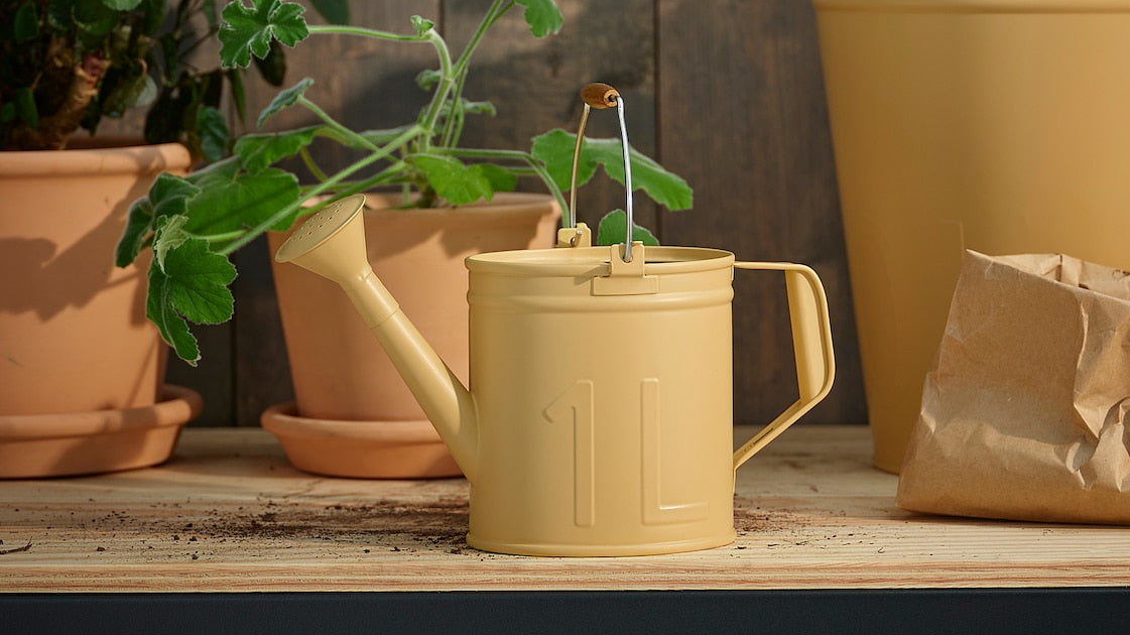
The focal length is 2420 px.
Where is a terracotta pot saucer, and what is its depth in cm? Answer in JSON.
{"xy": [359, 445], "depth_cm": 112.6}
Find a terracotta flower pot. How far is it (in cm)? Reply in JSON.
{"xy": [356, 366], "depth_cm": 112.4}
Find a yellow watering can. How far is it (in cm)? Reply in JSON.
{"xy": [585, 381], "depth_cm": 97.8}
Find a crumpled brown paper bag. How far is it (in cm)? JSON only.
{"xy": [1110, 399], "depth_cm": 102.4}
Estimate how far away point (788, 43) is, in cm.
131.2
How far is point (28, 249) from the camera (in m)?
1.120
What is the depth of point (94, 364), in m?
1.142
